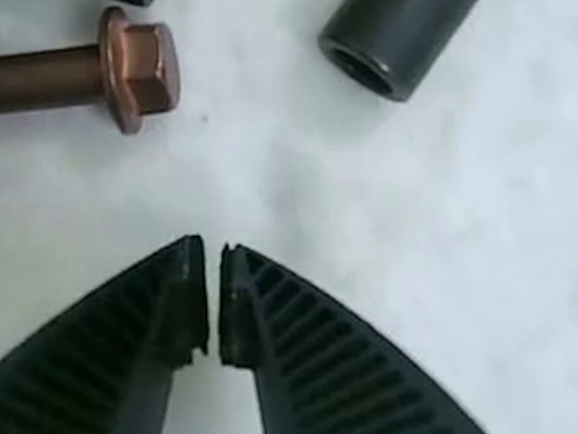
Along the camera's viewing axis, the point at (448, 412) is nine centimetres out.
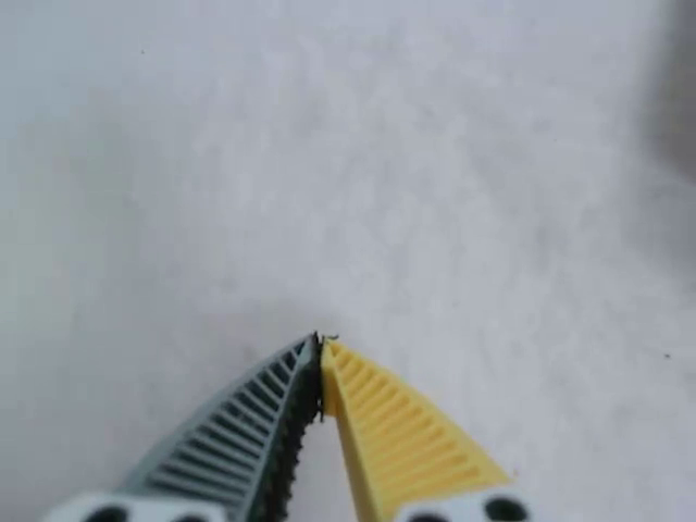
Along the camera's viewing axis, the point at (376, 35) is eighteen centimetres out.
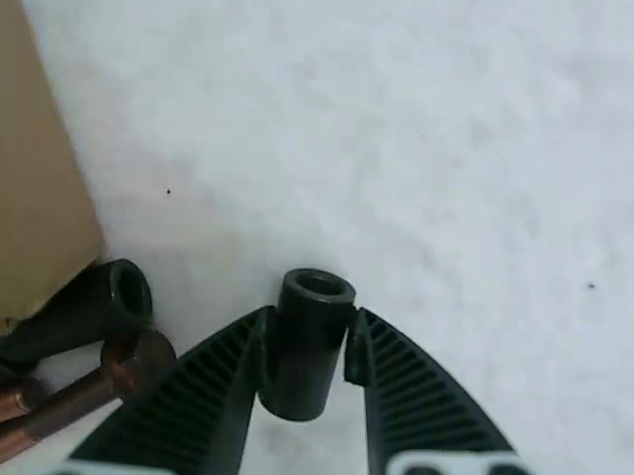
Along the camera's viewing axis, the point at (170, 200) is twelve centimetres out.
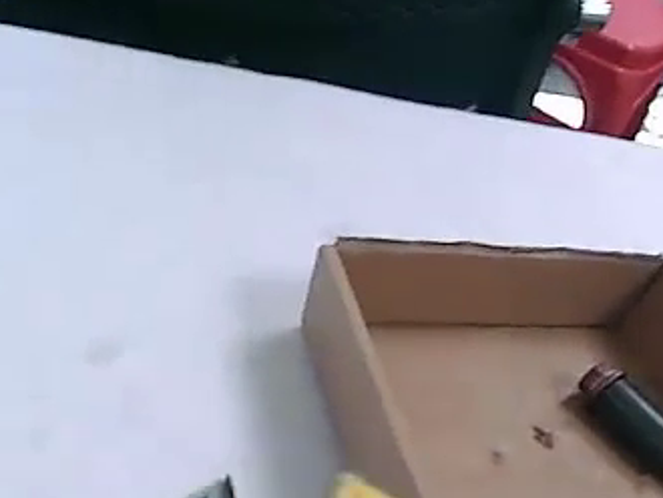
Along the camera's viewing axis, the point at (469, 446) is thirty-two centimetres out.
